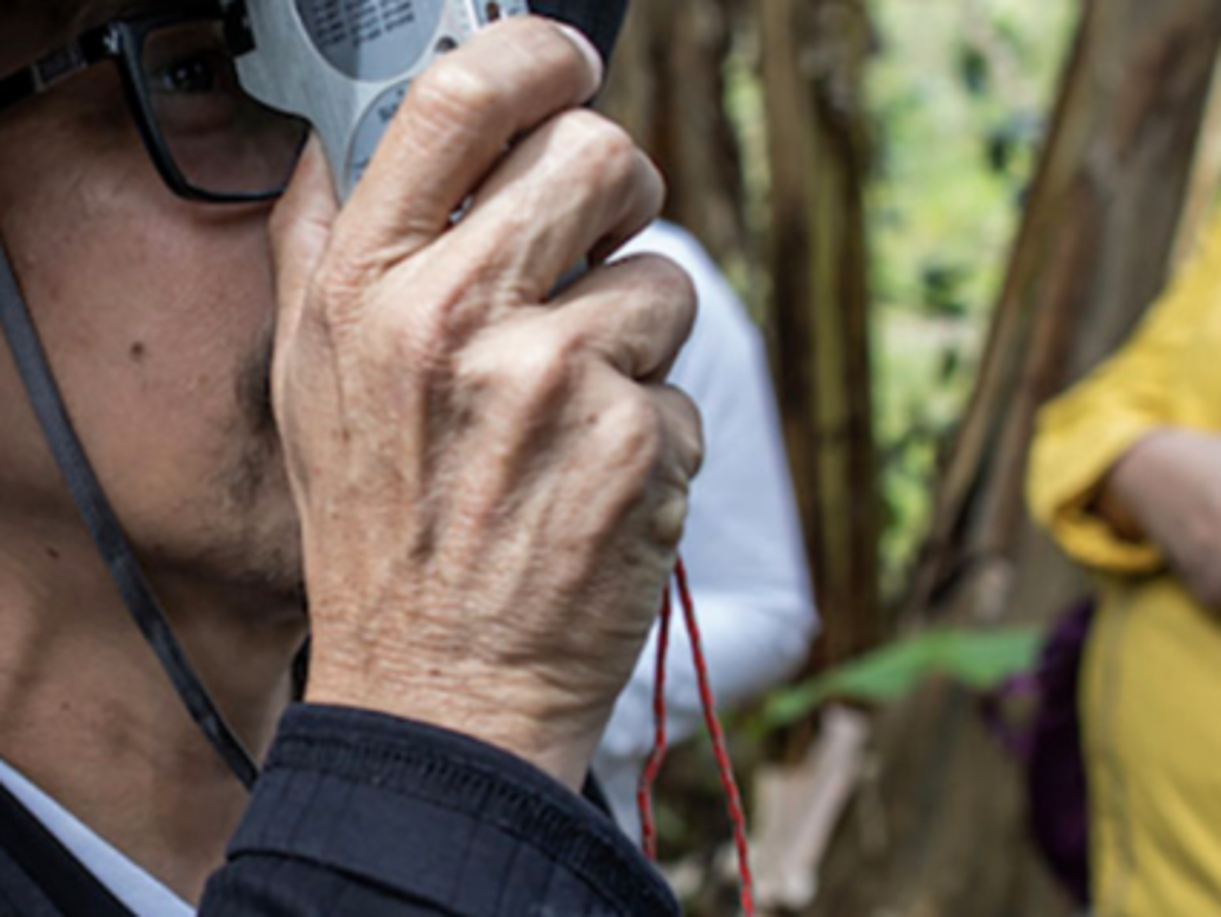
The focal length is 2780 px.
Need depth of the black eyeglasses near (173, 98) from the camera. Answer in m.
Around 0.548 m
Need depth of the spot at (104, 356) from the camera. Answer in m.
Around 0.551 m
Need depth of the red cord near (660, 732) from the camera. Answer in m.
Around 0.521 m
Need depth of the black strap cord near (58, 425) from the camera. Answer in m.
Around 0.541 m
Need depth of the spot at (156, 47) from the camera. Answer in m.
Around 0.545 m
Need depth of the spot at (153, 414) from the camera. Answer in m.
Around 0.551 m
